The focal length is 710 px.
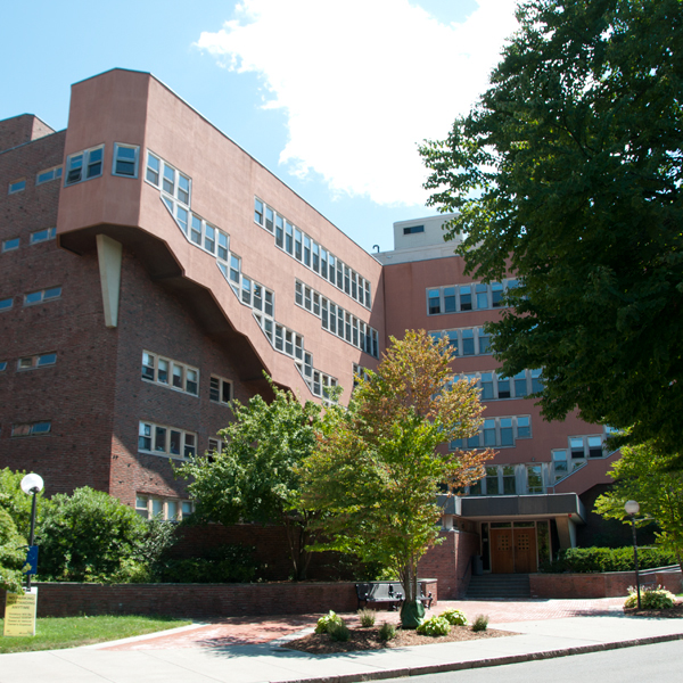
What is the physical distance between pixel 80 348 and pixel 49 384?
1.82 meters

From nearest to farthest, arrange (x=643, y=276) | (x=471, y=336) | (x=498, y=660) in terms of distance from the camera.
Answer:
(x=643, y=276) → (x=498, y=660) → (x=471, y=336)

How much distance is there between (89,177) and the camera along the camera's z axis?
25766mm

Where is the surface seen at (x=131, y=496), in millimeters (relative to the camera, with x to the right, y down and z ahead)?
(-7188, 5318, 24219)

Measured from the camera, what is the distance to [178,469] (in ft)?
72.9

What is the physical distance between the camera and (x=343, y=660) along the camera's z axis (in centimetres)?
1257

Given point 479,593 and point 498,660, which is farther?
point 479,593

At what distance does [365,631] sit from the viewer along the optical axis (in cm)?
1560

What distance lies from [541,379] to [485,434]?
2883cm

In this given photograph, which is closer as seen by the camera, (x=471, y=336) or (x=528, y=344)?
(x=528, y=344)

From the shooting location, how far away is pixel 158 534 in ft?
72.1

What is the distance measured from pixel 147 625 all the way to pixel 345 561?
9.95m

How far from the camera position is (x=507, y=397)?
41250mm

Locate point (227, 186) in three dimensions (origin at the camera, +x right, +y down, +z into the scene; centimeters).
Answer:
(-499, -678, 3088)

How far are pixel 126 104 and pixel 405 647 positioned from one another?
848 inches

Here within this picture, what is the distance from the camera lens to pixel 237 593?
19.0m

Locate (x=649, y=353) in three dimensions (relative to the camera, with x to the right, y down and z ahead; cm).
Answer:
(450, 17, 1034)

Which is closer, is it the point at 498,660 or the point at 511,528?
the point at 498,660

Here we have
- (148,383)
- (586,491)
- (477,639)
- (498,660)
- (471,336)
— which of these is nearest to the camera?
(498,660)

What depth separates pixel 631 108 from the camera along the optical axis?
37.5 ft

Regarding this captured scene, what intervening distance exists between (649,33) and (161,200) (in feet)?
62.7

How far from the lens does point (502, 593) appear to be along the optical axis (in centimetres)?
2962

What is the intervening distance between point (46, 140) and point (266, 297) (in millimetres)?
11293
